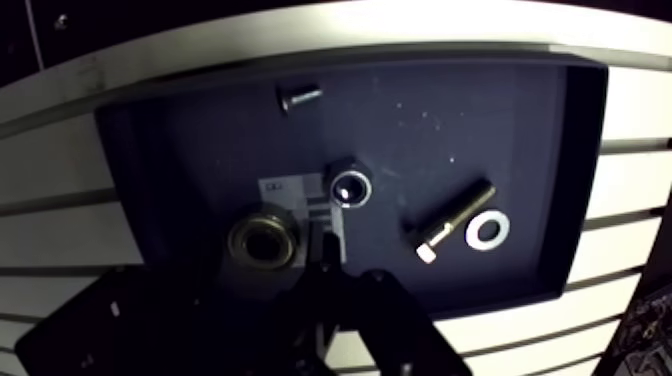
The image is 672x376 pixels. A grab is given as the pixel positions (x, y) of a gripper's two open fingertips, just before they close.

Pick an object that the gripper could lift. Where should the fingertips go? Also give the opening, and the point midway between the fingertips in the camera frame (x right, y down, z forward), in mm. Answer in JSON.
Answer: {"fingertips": [[302, 185], [397, 173]], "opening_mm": 42, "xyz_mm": [8, -8, 167]}

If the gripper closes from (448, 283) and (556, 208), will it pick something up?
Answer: No

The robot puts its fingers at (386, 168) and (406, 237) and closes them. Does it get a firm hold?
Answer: No

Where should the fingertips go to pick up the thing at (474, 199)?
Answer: [[432, 191], [447, 254]]

